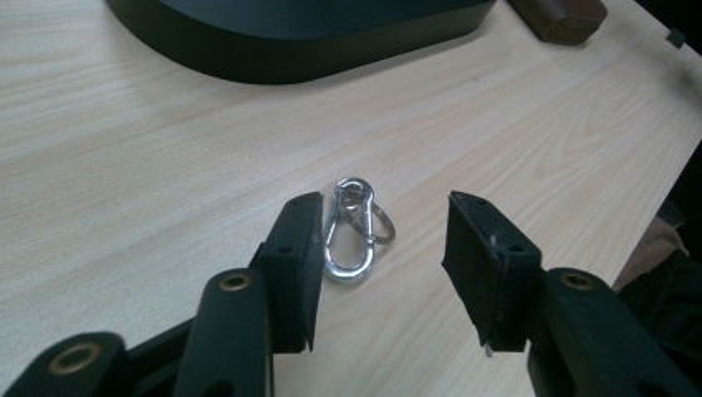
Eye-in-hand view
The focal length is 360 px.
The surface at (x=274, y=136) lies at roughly seventeen centimetres from the camera.
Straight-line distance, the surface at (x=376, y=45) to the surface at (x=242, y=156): eleven centimetres.
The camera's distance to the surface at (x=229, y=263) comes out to fourteen centimetres.
